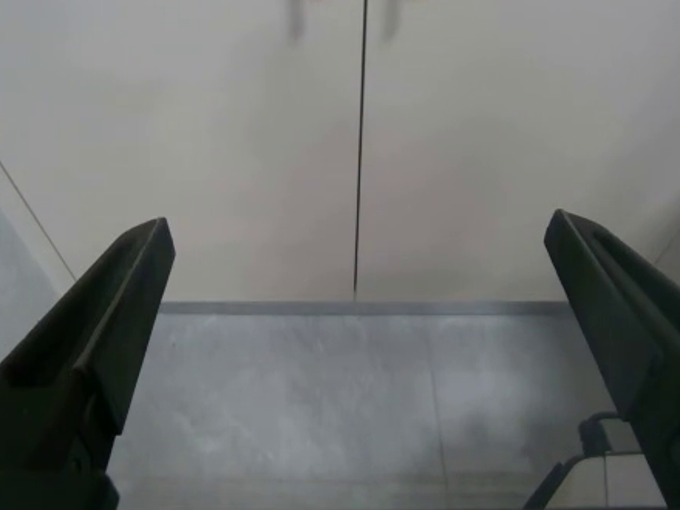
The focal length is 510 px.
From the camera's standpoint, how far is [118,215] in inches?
22.48

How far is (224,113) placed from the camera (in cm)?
47.9

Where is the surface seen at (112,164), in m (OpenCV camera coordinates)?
(-0.238, -0.094, 0.515)

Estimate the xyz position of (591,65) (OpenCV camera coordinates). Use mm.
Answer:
(227, -172, 461)

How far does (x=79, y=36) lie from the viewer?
413mm

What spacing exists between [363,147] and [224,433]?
1.429 feet

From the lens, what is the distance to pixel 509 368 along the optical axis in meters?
0.78

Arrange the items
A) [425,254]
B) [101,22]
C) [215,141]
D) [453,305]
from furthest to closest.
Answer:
[453,305], [425,254], [215,141], [101,22]

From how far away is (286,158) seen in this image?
1.720ft

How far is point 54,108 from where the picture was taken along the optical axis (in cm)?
46.3

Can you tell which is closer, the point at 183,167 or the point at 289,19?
the point at 289,19

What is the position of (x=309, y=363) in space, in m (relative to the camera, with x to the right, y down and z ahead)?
(-0.047, 0.165, 0.766)

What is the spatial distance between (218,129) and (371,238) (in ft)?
0.76

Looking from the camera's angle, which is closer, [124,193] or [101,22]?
[101,22]

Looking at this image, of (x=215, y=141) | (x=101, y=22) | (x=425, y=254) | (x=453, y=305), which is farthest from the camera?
(x=453, y=305)

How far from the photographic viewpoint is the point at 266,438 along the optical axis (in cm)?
69.1

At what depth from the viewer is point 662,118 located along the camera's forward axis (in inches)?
20.03

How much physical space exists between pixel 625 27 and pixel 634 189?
0.21m

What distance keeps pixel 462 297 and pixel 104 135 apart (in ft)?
1.66

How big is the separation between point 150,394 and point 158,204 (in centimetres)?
30.7

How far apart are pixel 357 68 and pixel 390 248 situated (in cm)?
25.1

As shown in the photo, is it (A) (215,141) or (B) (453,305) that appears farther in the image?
(B) (453,305)

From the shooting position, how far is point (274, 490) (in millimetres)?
652
